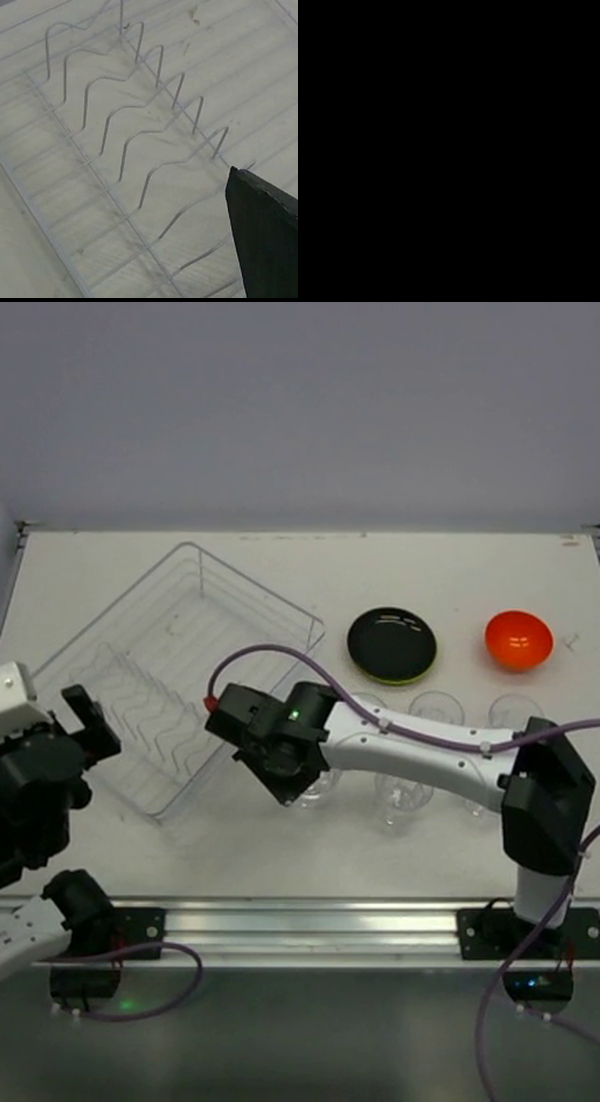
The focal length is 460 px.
Estimate the distance from the camera to the point at (132, 271).
Answer:
40.1 centimeters.
I'd like the distance from the camera to the point at (220, 244).
Answer:
42.7 centimeters.
Along the viewing direction, how far away is the point at (282, 139)?
Answer:
48.6 centimeters.
